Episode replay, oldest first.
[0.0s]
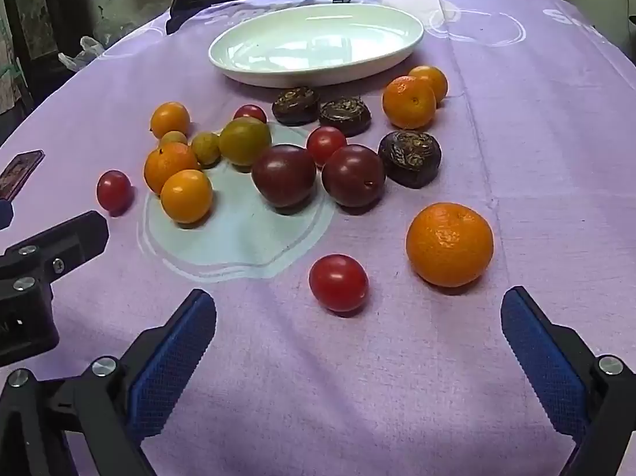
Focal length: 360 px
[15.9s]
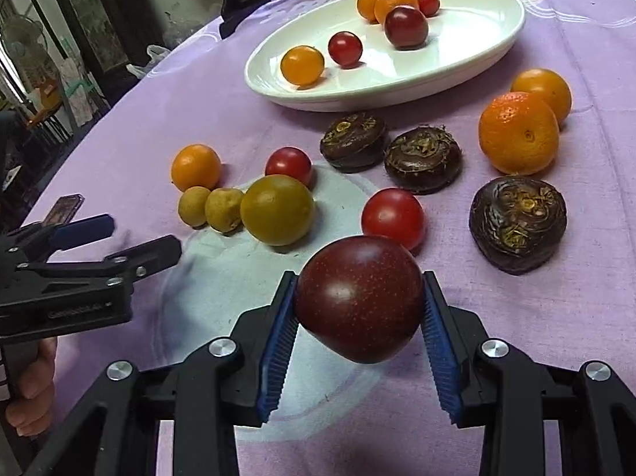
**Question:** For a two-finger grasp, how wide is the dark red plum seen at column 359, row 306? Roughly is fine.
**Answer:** About 4 cm

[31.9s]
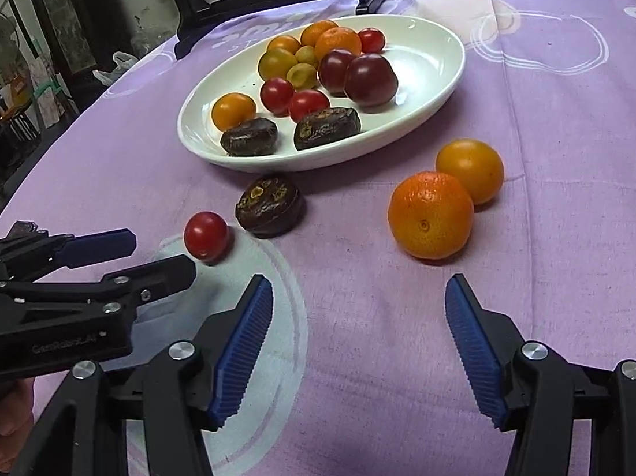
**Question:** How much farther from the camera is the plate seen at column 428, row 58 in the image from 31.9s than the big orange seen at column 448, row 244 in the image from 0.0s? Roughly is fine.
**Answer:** 14 cm

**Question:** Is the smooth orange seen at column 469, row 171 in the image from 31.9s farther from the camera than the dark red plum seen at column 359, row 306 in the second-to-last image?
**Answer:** Yes

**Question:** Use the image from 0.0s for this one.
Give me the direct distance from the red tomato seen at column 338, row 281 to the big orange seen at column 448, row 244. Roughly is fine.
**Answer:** About 6 cm

